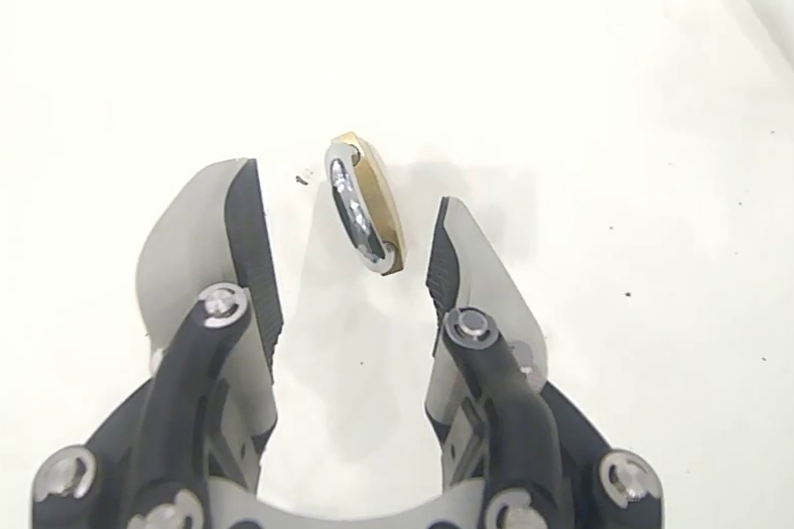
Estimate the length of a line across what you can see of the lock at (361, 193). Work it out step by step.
Actual span ≈ 4.6 cm
Edges: (342, 135), (388, 274)
Span in pixels = √((388 − 342)² + (274 − 135)²) = 146 px
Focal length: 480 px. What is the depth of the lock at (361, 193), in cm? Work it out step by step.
Distance = focal length × actual span ÷ span in pixels = 480 × 4.6 ÷ 146 = 15.1 cm
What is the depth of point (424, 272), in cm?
18.0
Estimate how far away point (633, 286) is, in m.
0.170
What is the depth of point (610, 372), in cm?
17.4
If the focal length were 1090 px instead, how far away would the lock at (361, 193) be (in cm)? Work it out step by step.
Distance = focal length × actual span ÷ span in pixels = 1090 × 4.6 ÷ 146 = 34.3 cm
